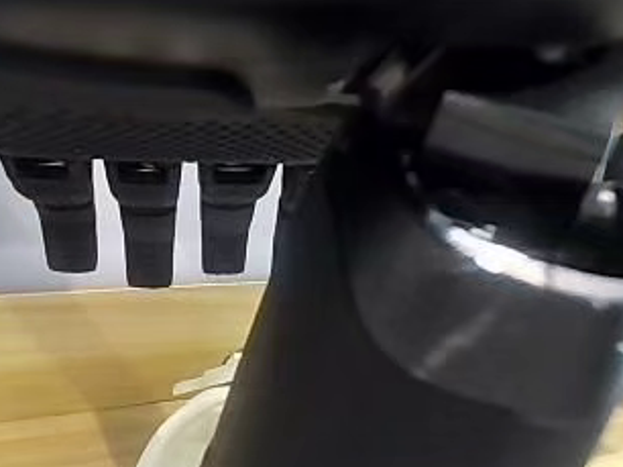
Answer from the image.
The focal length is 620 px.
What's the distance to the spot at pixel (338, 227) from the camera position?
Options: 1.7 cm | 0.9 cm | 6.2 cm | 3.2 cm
6.2 cm
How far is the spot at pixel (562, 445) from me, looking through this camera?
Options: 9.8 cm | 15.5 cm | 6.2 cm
6.2 cm
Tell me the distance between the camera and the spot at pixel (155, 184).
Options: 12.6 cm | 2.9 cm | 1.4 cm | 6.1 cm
12.6 cm
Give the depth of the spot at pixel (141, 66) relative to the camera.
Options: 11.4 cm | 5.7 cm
5.7 cm
